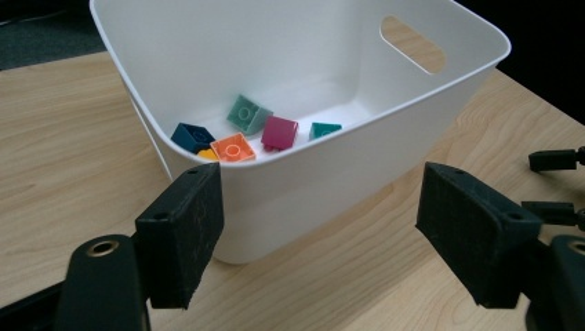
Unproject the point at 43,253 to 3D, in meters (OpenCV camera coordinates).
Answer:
(-0.192, 0.067, 0.228)

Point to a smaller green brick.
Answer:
(324, 128)

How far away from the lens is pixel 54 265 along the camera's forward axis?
224mm

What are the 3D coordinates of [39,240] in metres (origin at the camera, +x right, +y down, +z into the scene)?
(-0.199, 0.058, 0.233)

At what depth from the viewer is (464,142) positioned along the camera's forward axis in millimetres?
368

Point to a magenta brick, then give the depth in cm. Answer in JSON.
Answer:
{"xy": [279, 131], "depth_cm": 29.7}

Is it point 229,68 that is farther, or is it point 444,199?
point 229,68

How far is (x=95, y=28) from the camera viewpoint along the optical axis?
1466 mm

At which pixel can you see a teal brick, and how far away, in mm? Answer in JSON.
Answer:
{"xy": [249, 115], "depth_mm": 310}

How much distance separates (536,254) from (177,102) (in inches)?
11.34

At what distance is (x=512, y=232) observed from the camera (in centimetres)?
6.5

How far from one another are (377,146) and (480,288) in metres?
0.122

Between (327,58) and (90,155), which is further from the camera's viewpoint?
(327,58)

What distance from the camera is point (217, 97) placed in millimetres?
313

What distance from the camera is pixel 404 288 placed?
249 mm

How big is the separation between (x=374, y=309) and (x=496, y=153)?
0.846 ft

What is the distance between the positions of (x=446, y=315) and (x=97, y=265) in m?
0.265

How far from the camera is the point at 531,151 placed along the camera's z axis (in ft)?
1.233

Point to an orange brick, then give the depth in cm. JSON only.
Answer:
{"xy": [232, 148], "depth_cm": 27.8}

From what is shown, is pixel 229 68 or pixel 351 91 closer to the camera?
pixel 229 68

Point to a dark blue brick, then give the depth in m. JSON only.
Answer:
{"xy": [192, 137], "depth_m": 0.276}

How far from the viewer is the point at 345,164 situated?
179 mm
